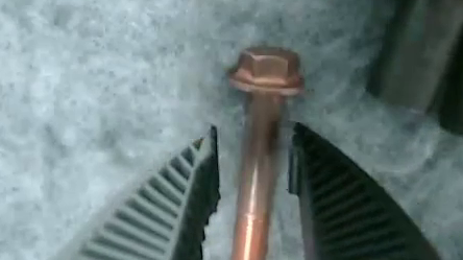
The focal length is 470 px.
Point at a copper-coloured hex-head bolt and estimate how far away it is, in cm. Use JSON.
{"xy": [267, 73], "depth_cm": 12.9}
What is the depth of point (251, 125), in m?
0.135
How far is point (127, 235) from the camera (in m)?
0.092
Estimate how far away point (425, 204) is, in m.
0.148
